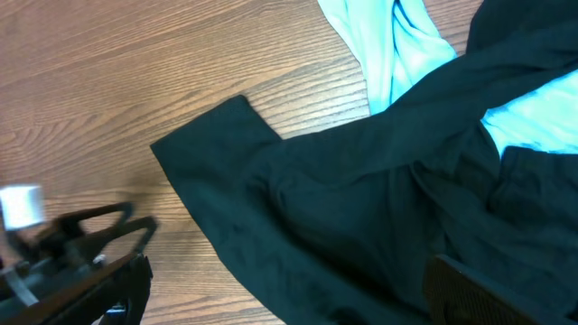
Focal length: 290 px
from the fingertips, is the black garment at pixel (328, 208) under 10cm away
no
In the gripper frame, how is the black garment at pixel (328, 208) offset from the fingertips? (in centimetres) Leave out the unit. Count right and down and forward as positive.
(5, 12, 22)
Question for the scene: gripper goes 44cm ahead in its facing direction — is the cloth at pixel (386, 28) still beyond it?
no
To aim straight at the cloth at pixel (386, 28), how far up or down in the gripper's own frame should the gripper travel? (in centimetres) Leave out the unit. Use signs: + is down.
-7
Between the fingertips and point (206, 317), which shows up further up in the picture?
the fingertips
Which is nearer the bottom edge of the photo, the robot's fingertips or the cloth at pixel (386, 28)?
the robot's fingertips
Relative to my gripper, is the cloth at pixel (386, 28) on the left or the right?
right
